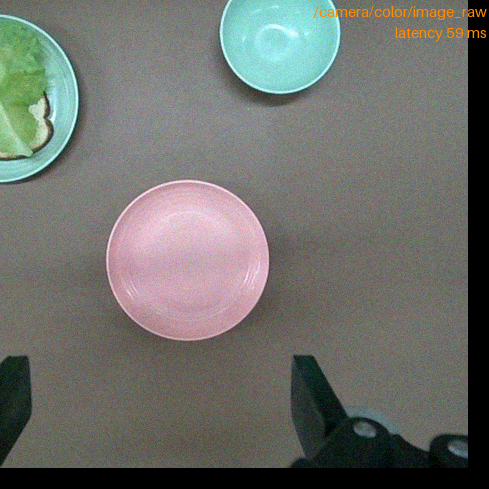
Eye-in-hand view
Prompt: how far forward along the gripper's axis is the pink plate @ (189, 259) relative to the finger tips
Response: 393 mm

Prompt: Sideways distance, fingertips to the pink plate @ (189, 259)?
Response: Right by 9 mm

